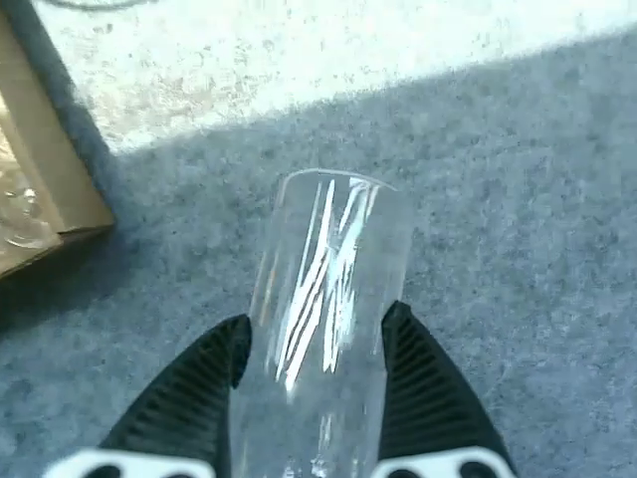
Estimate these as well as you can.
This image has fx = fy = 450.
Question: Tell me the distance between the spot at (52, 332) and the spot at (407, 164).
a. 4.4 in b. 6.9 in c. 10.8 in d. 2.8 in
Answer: b.

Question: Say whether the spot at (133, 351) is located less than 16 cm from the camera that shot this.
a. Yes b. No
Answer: b.

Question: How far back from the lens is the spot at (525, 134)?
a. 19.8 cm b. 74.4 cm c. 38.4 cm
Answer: a.

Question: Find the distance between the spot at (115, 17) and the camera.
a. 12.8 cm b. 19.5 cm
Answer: b.

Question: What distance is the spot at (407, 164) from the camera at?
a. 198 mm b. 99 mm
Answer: a.

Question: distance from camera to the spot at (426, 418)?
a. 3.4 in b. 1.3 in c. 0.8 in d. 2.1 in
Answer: a.

